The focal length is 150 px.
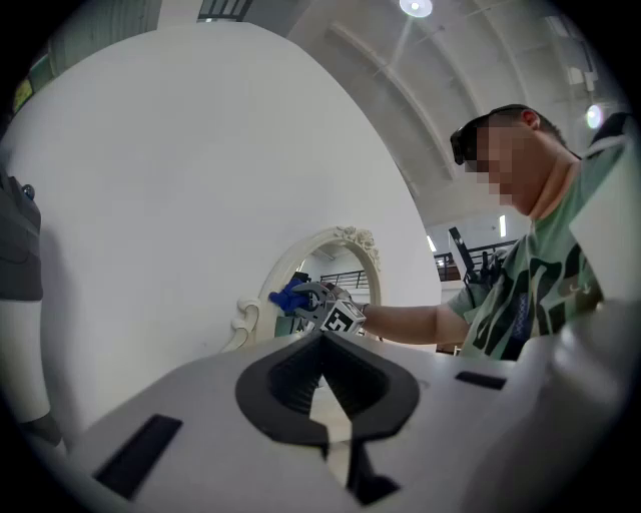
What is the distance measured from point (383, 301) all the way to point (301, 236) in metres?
0.47

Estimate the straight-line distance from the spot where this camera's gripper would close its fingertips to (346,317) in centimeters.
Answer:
20.9

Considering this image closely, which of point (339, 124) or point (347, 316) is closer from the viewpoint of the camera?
point (347, 316)

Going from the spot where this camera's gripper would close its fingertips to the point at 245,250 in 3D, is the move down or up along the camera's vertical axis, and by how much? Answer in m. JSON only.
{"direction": "up", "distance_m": 0.068}

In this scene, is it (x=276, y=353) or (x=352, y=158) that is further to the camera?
(x=352, y=158)

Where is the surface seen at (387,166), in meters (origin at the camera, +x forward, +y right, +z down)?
(1.164, 0.580, -0.793)

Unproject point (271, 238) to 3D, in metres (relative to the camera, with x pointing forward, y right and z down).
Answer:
(0.437, -0.148, -0.051)

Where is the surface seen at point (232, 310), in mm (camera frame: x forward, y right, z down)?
(344, -228, 139)

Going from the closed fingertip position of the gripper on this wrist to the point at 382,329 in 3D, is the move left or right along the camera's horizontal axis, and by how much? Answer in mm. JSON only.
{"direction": "right", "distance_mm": 159}

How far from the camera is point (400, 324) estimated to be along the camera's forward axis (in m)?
0.36

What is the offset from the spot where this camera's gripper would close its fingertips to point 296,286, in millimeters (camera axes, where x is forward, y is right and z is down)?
(287, -74, 27)

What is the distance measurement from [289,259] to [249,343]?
0.25 metres

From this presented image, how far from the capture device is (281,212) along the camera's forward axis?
0.47 meters

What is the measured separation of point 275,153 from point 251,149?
0.297 ft

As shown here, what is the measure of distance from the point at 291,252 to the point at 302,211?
16.8 cm

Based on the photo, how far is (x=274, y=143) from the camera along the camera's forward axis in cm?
49.1

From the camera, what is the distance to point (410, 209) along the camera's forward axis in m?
1.29

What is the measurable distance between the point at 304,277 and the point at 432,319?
40.7 cm

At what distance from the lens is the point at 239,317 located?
349 millimetres

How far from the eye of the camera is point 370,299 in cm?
68.7

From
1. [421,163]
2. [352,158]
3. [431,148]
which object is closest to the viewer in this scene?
[352,158]

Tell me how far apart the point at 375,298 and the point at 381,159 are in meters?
1.14

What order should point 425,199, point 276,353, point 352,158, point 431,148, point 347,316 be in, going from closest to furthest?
point 276,353 → point 347,316 → point 352,158 → point 431,148 → point 425,199

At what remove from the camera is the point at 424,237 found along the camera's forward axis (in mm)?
1438

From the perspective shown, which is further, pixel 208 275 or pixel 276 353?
pixel 208 275

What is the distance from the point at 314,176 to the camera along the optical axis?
0.58 meters

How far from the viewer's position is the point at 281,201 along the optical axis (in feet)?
1.55
